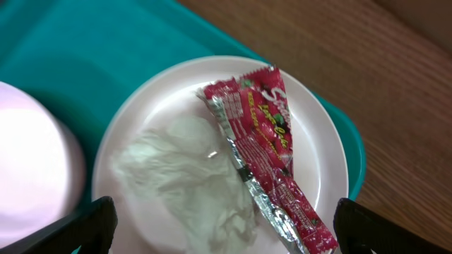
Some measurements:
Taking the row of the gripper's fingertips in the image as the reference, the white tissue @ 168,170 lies above it.
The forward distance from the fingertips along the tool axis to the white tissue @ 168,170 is 75 mm.
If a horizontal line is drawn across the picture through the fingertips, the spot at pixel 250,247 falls below it.
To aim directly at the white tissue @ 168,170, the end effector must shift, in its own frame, down.
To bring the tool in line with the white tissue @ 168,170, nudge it left.
